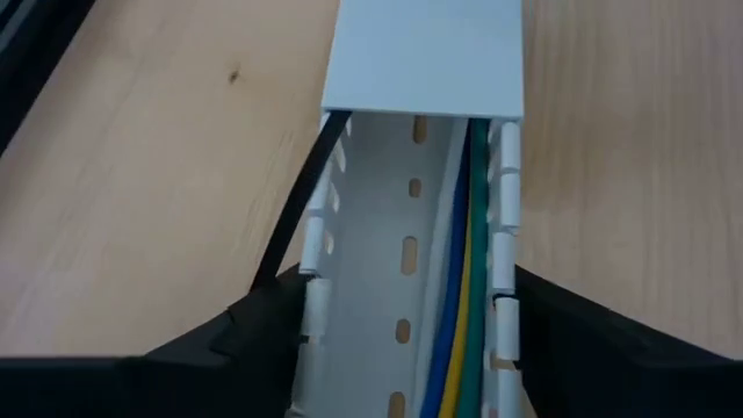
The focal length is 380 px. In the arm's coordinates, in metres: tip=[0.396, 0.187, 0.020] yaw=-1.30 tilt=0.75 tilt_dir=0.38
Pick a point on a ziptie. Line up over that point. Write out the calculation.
Ziptie: at (304, 199)
Spot straight below the gripper: (410, 288)
Offset right in the picture ≈ -0.024 m
Offset up in the picture ≈ 0.014 m
Picture right, in the arm's axes = (cos(yaw), sin(yaw)) = (cos(-1.30), sin(-1.30)) = (0.267, -0.964)
Picture up, in the arm's axes = (-sin(yaw), cos(yaw)) = (0.964, 0.267)
Move = offset right × picture right + offset up × picture up = -0.024 × (0.267, -0.964) + 0.014 × (0.964, 0.267) = (0.007, 0.027) m
Target = tip + move = (0.396, 0.187) + (0.007, 0.027) = (0.403, 0.214) m
Length of the move = √(0.007² + 0.027²) = 0.028 m
Lined up before the move (within 0.02 m)? 0.028 ≥ 0.02, so no
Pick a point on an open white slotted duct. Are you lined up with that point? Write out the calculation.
Open white slotted duct: at (405, 232)
Spot straight below the gripper: (410, 288)
Offset right in the picture ≈ -0.001 m
Offset up in the picture ≈ 0.019 m
Picture right, in the arm's axes = (cos(yaw), sin(yaw)) = (cos(-1.30), sin(-1.30)) = (0.267, -0.964)
Picture up, in the arm's axes = (-sin(yaw), cos(yaw)) = (0.964, 0.267)
Move = offset right × picture right + offset up × picture up = -0.001 × (0.267, -0.964) + 0.019 × (0.964, 0.267) = (0.018, 0.006) m
Target = tip + move = (0.396, 0.187) + (0.018, 0.006) = (0.414, 0.193) m
Length of the move = √(0.018² + 0.006²) = 0.019 m
Lined up (within 0.02 m)? 0.019 < 0.02, so yes
